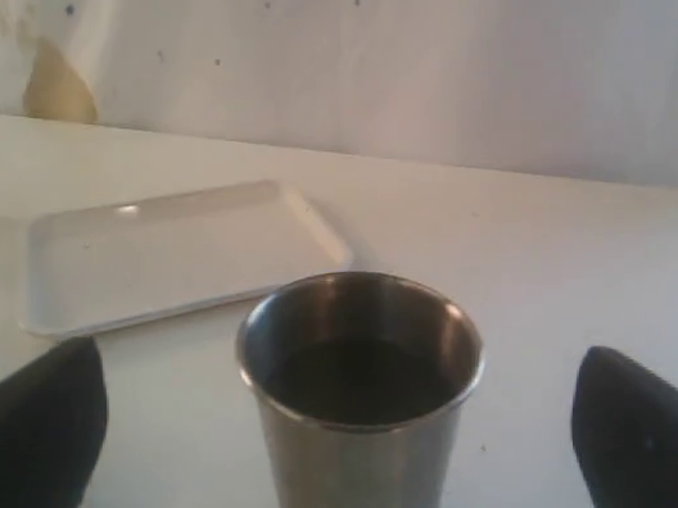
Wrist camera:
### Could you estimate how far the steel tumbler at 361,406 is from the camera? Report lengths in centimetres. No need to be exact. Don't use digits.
twenty-three centimetres

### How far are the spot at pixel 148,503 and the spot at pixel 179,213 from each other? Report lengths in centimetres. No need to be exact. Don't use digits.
thirty-two centimetres

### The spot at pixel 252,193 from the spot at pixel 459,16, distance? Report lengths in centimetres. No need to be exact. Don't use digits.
twenty-six centimetres

